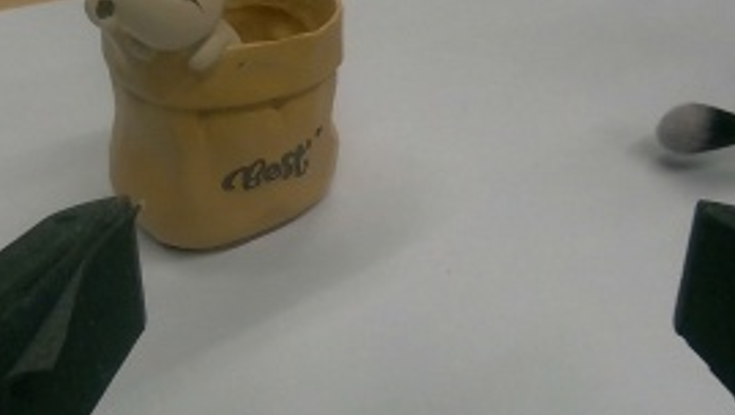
How far off is the pot at (225, 118) from whoever took this picture? Answer: 178 millimeters
how far apart the pot at (225, 118) and the surface at (228, 143) Answer: 9 millimeters
Give me the depth of the surface at (296, 80). Answer: 185 millimeters
